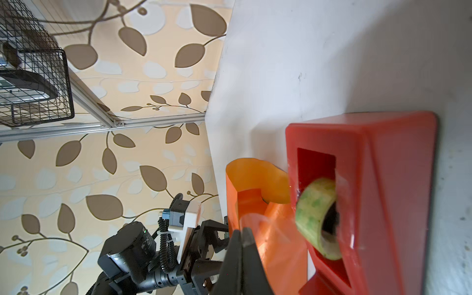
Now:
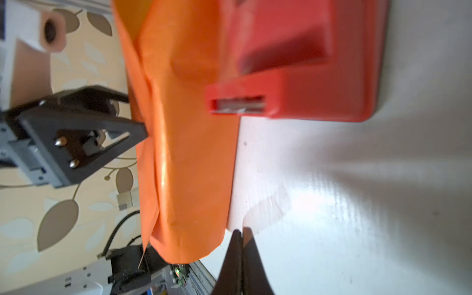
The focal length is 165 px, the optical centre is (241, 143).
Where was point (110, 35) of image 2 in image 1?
[199, 135]
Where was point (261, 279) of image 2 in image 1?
on the gripper
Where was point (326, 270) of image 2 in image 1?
out of view
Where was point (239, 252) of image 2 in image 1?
on the gripper
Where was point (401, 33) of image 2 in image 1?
out of view
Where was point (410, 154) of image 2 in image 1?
out of view
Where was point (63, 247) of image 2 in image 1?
out of view
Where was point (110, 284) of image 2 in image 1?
out of view
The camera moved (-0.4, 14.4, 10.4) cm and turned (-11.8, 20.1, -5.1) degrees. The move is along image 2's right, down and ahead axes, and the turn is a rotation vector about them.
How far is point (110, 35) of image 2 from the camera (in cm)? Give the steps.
In image 1: (199, 135)
Lens distortion: small, but non-square pixels can throw off triangulation
Depth by eye ≈ 63.2 cm
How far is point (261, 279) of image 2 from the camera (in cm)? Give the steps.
In image 1: it moves with the camera, so can't triangulate
Depth by eye ≈ 6.3 cm
